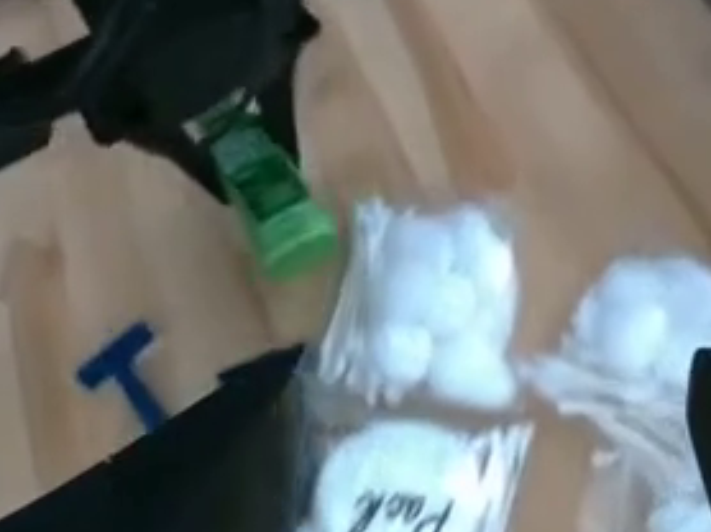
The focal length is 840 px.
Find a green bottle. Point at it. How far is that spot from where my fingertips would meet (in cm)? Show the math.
Where the fingertips would meet: pixel (517, 399), depth ~ 10.9 cm
Green bottle: pixel (290, 226), depth ~ 35.1 cm
Forward = object depth - fingertip depth = 35.1 - 10.9 = 24.2 cm
Right of the fingertips ~ -7.2 cm
Down from the fingertips ~ -3.1 cm
Straight-line distance = sqrt(forward**2 + right**2 + down**2) = sqrt(24.2**2 + (-7.2)**2 + (-3.1)**2) = 25.4 cm
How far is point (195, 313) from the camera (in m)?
0.390
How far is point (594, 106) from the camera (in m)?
0.392
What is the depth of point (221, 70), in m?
0.283
